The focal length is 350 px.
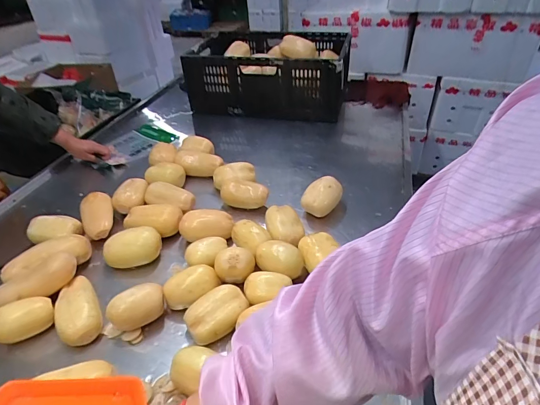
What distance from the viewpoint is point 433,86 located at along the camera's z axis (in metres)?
1.562

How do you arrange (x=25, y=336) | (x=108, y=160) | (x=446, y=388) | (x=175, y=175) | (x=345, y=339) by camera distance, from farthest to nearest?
(x=108, y=160) > (x=175, y=175) > (x=25, y=336) > (x=345, y=339) > (x=446, y=388)

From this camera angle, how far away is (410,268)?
29.4 centimetres

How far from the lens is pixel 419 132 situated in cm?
169.4

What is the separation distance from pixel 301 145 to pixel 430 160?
0.924 m

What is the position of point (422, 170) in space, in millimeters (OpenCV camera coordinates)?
(759, -158, 1745)

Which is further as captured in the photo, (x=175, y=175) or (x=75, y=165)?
(x=75, y=165)

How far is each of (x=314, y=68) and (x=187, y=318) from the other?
0.822m

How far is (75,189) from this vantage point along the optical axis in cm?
111.1

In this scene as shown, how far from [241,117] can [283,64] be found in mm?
256

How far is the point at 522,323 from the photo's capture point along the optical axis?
22.0 cm

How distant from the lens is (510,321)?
22.6 centimetres

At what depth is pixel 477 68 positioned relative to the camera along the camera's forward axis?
146.3 centimetres

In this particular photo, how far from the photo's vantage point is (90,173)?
3.536ft

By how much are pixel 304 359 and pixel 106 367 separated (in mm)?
404

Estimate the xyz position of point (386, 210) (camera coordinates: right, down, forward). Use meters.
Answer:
(0.278, 0.019, 0.834)

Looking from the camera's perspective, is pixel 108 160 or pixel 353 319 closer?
pixel 353 319

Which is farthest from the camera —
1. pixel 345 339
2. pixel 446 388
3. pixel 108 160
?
pixel 108 160

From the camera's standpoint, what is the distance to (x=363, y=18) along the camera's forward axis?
4.857 feet

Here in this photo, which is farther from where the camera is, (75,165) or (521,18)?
(521,18)

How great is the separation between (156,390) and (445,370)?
0.461m

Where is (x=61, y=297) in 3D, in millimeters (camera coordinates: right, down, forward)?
(-388, 177, 649)

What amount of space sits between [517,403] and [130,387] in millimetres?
423
